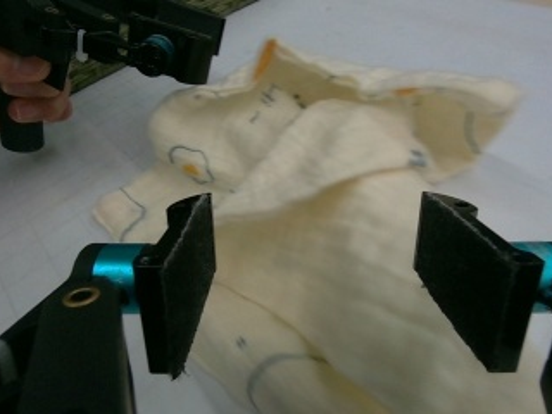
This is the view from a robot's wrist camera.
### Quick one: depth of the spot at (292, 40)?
Around 0.328 meters

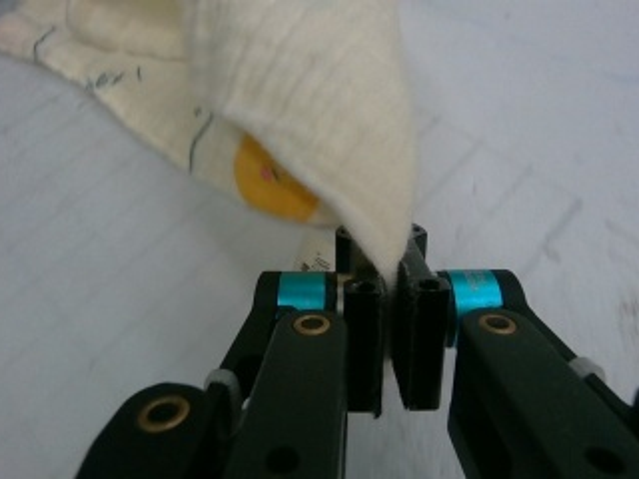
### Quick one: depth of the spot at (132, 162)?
Around 0.171 meters

